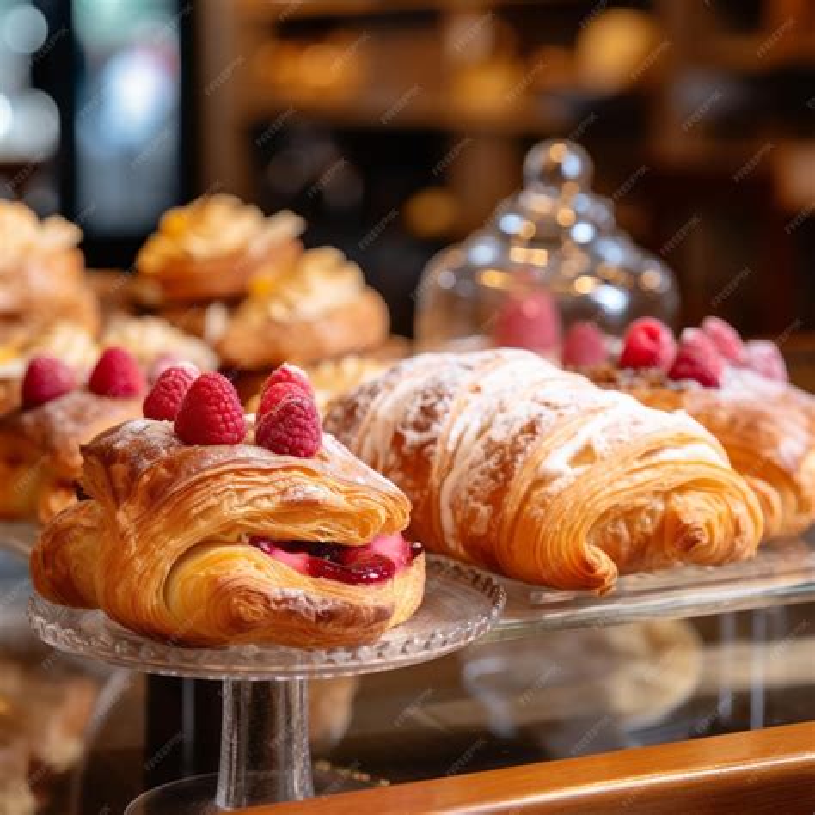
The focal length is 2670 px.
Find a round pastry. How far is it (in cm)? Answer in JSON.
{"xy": [234, 528], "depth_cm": 79.4}
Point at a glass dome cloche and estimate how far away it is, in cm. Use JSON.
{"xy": [542, 267], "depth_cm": 135.4}
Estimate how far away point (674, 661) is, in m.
0.95
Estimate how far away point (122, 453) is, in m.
0.81
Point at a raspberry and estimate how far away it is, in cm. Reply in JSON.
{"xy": [210, 413], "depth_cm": 80.7}
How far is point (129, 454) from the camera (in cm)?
81.3
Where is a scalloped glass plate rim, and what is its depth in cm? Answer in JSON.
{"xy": [394, 649], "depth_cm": 79.5}
